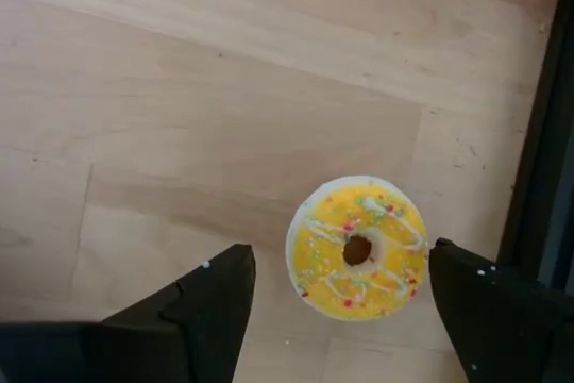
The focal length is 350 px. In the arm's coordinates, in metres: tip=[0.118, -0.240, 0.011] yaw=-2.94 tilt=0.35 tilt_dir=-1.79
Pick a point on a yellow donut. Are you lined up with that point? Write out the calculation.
Yellow donut: pixel (355, 238)
Where the gripper would land: (342, 252)
Error right in the picture ≈ 0.007 m
Error up in the picture ≈ 0.004 m
Picture right, in the arm's axes = (cos(yaw), sin(yaw)) = (cos(-2.94), sin(-2.94)) = (-0.980, -0.200)
Picture up, in the arm's axes = (-sin(yaw), cos(yaw)) = (0.200, -0.980)
Move = error right × picture right + error up × picture up = 0.007 × (-0.980, -0.200) + 0.004 × (0.200, -0.980) = (-0.006, -0.005) m
Goal = tip + move = (0.118, -0.240) + (-0.006, -0.005) = (0.112, -0.245) m
Length of the move = √((-0.006)² + (-0.005)²) = 0.008 m
Lined up (within 0.02 m)? 0.008 < 0.02, so yes
